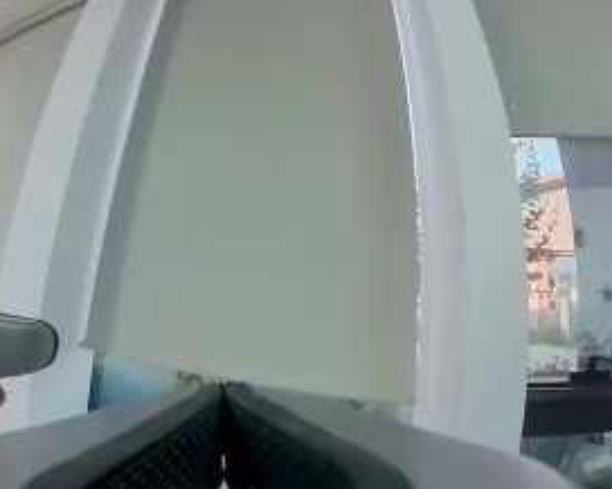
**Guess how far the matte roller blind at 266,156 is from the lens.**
735 mm

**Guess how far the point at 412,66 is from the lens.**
718 mm

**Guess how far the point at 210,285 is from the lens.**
691 mm

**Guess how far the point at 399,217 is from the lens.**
665 mm

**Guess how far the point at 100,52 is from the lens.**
710 mm

